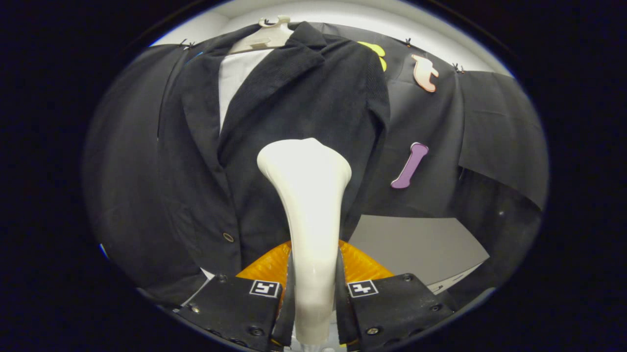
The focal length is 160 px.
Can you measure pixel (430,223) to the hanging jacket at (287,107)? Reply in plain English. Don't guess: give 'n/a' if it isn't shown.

About 61.4 cm, straight-line.

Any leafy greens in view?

no

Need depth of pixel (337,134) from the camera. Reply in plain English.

Approximately 19.5 cm.

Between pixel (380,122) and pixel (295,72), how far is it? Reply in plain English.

It's about 13.8 cm.

